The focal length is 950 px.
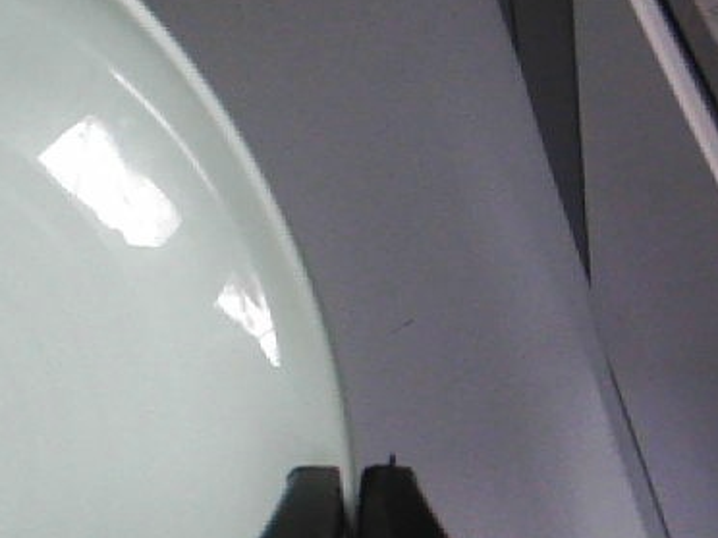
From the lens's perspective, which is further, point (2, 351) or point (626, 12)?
point (626, 12)

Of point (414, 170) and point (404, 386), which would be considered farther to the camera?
point (414, 170)

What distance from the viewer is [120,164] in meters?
0.158

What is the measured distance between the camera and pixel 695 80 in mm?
568

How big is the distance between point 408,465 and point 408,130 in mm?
672

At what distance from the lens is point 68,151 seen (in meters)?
0.160

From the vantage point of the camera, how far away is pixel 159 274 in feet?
0.520

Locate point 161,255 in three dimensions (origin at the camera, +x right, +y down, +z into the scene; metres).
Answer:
(-0.033, -0.002, 0.158)

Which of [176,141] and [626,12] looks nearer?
[176,141]

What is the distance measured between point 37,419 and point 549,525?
1.102 meters

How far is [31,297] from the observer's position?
0.162m

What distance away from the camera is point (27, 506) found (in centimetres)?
16.2

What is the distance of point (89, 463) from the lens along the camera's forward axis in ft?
0.524

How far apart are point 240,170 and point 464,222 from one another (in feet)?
4.644

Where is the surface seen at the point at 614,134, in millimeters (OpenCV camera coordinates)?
(214, -113, 803)

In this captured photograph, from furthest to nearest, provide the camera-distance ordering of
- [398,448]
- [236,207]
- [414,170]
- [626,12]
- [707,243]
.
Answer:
[414,170]
[398,448]
[626,12]
[707,243]
[236,207]

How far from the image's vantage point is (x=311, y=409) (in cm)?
15.0

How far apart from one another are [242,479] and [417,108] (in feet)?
5.341

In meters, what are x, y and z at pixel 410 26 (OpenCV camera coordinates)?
(0.102, -0.482, 1.906)

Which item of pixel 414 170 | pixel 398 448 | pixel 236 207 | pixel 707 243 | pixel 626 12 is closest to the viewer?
pixel 236 207

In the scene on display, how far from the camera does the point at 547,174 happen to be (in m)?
1.553

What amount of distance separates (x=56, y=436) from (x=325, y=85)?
5.702 ft

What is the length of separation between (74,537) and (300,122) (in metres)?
1.677
